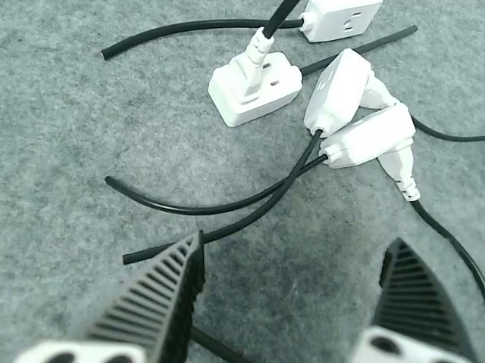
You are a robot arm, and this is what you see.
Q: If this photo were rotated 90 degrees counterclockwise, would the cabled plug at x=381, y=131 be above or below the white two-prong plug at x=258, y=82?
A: above
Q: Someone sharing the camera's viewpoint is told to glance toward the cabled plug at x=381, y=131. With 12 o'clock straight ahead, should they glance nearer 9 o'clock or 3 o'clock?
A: 3 o'clock
